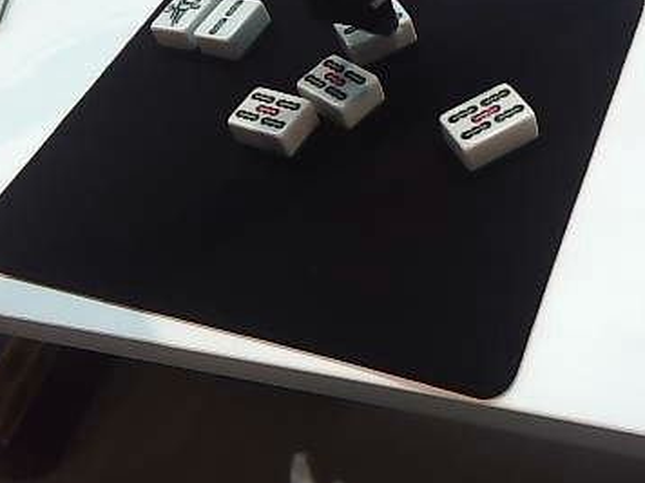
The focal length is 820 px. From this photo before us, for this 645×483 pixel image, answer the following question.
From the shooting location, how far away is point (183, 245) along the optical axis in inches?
18.90

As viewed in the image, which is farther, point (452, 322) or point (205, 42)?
point (205, 42)

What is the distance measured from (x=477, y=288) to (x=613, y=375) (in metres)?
0.077

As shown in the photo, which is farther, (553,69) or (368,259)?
(553,69)

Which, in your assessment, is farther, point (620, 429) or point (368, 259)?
point (368, 259)

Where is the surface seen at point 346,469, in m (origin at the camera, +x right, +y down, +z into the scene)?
(0.038, 0.340, 1.259)

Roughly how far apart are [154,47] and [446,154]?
10.53 inches

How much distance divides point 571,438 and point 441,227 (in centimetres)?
12.6

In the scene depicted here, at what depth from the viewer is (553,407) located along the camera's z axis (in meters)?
0.350

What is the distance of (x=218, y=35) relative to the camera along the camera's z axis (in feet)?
1.841

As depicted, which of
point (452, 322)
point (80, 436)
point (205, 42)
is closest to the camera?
point (452, 322)

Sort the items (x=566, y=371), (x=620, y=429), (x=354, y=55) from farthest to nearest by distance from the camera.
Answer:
1. (x=354, y=55)
2. (x=566, y=371)
3. (x=620, y=429)

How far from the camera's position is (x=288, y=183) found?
1.584 ft

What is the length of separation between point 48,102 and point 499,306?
1.278ft

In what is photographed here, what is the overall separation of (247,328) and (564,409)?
0.164 metres

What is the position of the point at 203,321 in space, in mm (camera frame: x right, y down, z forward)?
(-61, 41, 442)

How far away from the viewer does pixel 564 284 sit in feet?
1.263

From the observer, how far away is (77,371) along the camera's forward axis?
1.440 metres

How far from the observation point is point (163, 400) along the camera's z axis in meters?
1.439

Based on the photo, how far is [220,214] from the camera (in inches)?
19.10

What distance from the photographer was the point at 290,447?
1308 millimetres

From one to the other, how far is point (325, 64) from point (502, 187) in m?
0.146

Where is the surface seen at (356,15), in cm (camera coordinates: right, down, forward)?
(1.9, -12.9, 46.4)
